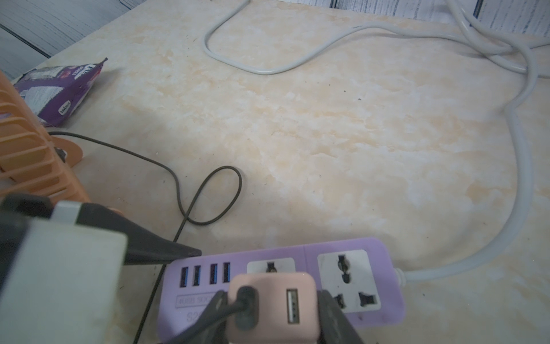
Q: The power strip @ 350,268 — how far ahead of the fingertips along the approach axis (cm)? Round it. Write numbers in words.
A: two centimetres
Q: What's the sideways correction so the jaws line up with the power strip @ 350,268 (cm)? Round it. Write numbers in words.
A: five centimetres right
